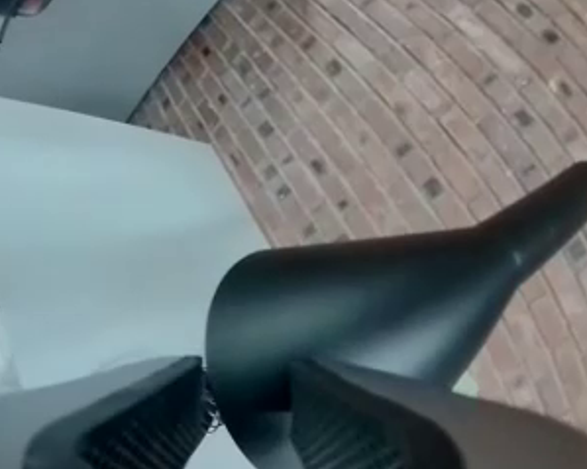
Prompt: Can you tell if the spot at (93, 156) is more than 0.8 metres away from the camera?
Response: no

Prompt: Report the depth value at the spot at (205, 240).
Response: 0.603 metres

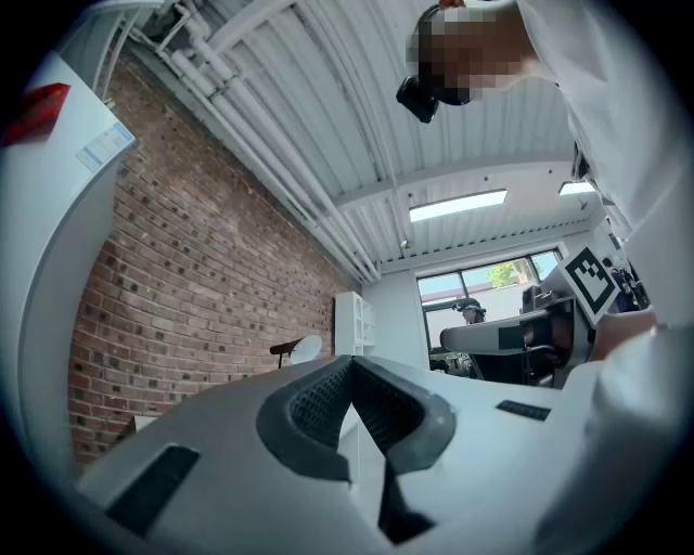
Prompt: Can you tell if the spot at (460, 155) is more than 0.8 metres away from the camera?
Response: yes

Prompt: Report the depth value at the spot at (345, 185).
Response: 1.813 metres

